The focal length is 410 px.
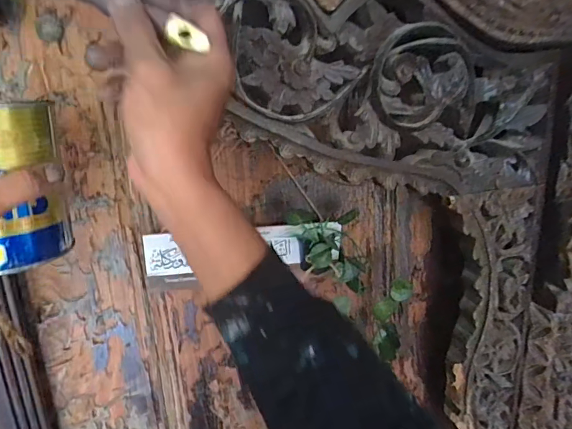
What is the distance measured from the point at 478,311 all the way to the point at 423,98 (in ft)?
0.899

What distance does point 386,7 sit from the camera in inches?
15.63

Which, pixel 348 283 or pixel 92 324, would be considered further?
pixel 348 283

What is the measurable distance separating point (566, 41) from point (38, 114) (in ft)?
1.607

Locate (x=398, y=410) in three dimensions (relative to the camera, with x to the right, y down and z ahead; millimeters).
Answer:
(77, 134, 282)

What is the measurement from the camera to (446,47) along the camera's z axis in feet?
1.398

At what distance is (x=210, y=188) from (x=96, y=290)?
32.1cm

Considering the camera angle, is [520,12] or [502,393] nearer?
[520,12]

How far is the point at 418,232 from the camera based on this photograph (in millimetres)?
586

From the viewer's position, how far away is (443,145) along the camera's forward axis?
17.42 inches

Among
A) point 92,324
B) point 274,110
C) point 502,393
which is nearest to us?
point 274,110

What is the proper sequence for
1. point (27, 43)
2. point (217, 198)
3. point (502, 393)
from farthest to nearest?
1. point (502, 393)
2. point (27, 43)
3. point (217, 198)

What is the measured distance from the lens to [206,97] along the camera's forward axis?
0.866 feet

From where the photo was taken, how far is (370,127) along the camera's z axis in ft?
1.389

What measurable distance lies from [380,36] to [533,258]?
0.323 metres

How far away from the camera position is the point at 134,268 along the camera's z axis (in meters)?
0.517

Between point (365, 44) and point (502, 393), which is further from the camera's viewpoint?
point (502, 393)

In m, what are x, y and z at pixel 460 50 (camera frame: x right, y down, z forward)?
(0.178, -0.168, 0.421)

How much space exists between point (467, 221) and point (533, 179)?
0.093 m

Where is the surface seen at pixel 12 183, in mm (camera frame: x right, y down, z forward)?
(-184, -21, 277)

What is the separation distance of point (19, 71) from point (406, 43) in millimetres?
409

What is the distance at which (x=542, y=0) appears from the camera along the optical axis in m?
0.393

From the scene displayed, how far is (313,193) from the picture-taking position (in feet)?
1.774
